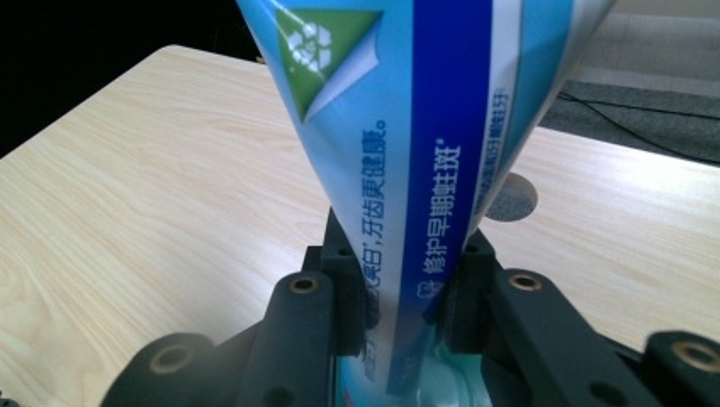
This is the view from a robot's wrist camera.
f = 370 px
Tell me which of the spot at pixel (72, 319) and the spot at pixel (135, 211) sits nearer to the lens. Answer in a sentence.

From the camera's viewpoint, the closer of the spot at pixel (72, 319) and the spot at pixel (135, 211) is the spot at pixel (72, 319).

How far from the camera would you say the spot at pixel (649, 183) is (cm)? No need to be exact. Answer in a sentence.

In this image, the depth of the spot at pixel (649, 183) is roughly 27cm.

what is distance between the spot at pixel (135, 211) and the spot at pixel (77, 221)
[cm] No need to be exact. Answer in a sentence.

Measured point to point, the spot at pixel (135, 211) and the spot at pixel (77, 221) are 6cm apart.

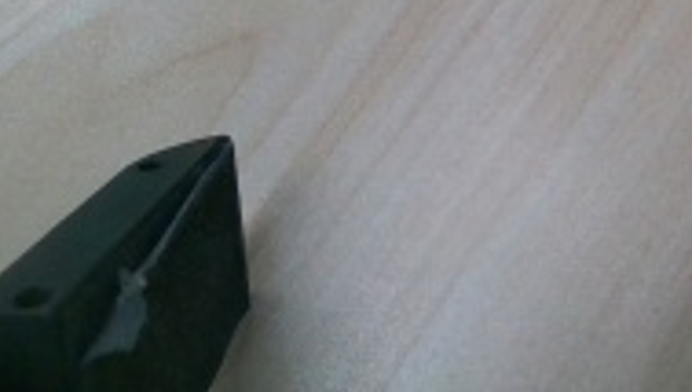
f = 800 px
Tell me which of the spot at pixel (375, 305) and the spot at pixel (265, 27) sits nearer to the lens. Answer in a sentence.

From the camera's viewpoint, the closer of the spot at pixel (375, 305) and the spot at pixel (265, 27) is the spot at pixel (375, 305).

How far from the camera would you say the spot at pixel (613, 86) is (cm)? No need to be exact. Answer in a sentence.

In this image, the depth of the spot at pixel (613, 86) is roughly 11cm.

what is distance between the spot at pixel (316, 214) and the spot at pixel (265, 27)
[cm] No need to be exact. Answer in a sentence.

Measured point to point, the spot at pixel (316, 214) and the spot at pixel (265, 27) are 3cm apart.

